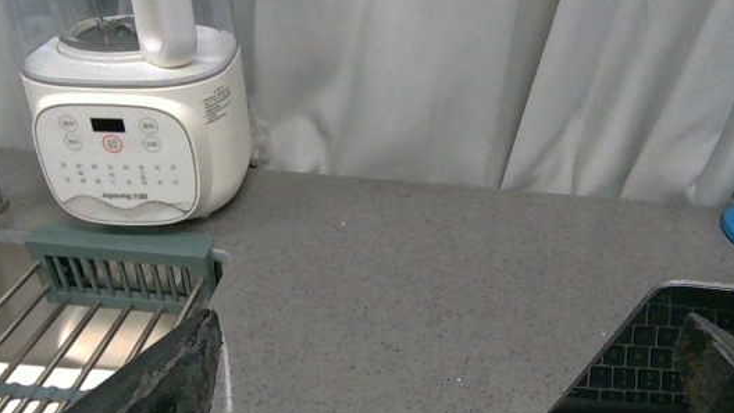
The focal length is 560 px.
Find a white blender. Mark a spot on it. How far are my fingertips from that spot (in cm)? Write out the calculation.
Where the fingertips would meet: pixel (447, 328), depth ~ 10.2 cm
White blender: pixel (131, 63), depth ~ 53.4 cm
Forward = object depth - fingertip depth = 53.4 - 10.2 = 43.2 cm
Right of the fingertips ~ -26.3 cm
Down from the fingertips ~ -17.8 cm
Distance = sqrt(forward**2 + right**2 + down**2) = sqrt(43.2**2 + (-26.3)**2 + (-17.8)**2) = 53.6 cm
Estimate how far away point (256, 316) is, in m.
0.51
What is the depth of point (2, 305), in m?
0.55
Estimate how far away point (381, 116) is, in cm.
68.9
